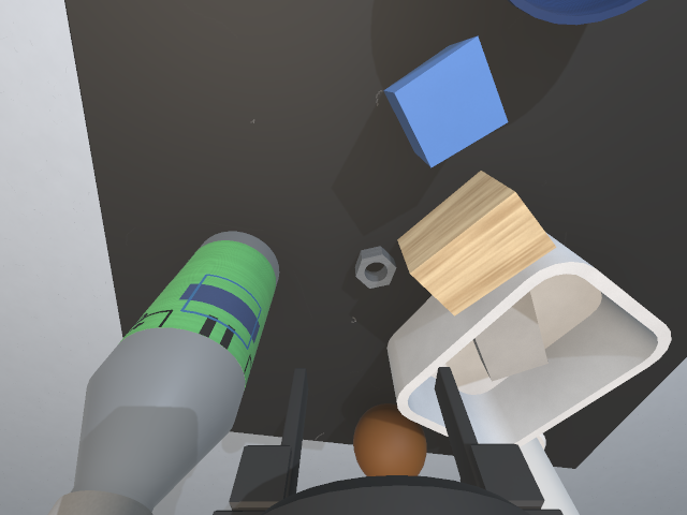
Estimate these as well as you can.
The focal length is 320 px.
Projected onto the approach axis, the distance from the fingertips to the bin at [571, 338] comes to ten centimetres.
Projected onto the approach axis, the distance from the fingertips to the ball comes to six centimetres.
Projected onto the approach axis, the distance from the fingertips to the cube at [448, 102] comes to seven centimetres.
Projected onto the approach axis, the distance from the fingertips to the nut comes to ten centimetres.
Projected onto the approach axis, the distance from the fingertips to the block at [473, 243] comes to seven centimetres.
